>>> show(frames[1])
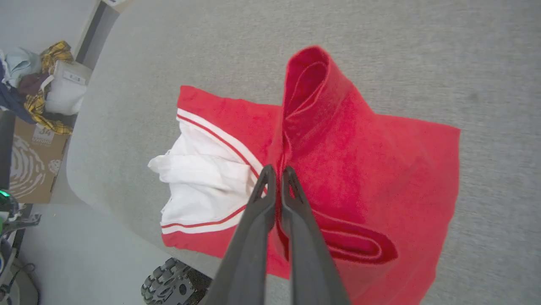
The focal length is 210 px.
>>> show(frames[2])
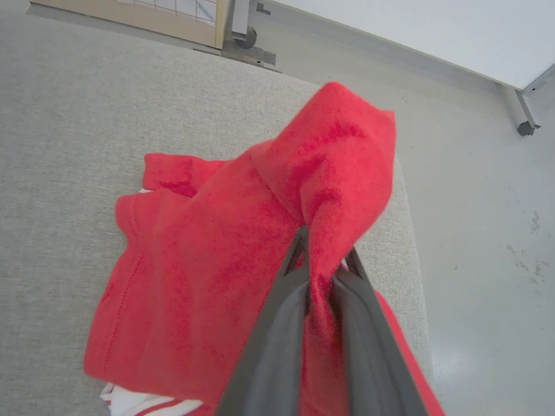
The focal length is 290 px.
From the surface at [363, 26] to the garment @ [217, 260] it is 1.001 m.
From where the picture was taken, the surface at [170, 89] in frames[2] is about 0.306 m away.
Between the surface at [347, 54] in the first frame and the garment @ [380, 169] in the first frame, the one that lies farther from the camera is the surface at [347, 54] in the first frame.
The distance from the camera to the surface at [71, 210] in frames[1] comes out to 1.292 m.
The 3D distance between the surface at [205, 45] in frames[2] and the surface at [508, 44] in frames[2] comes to 1.013 m.
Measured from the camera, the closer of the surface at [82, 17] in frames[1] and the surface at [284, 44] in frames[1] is the surface at [284, 44] in frames[1].
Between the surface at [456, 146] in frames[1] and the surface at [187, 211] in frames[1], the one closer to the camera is the surface at [456, 146] in frames[1].
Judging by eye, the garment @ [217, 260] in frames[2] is 0.139 m from the camera.
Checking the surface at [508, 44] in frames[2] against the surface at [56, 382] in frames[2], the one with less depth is the surface at [56, 382] in frames[2].
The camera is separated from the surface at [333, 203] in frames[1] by 0.142 m.
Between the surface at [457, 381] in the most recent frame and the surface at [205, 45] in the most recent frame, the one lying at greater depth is the surface at [205, 45] in the most recent frame.
